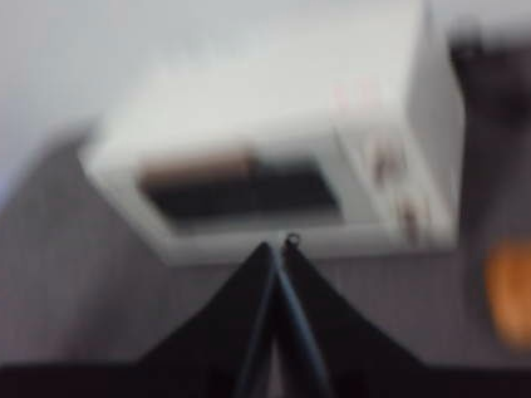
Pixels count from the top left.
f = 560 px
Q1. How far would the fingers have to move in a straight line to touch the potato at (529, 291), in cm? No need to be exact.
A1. Close to 41 centimeters.

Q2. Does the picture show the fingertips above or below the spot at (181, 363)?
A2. In the picture, the fingertips are above the spot at (181, 363).

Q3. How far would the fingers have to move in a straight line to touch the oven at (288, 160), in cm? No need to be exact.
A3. Close to 39 centimeters.

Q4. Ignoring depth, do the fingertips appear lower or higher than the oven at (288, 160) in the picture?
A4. The fingertips are lower in the picture.

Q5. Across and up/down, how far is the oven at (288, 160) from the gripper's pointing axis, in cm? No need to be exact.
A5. The gripper should go 1 centimeter right and 13 centimeters down.

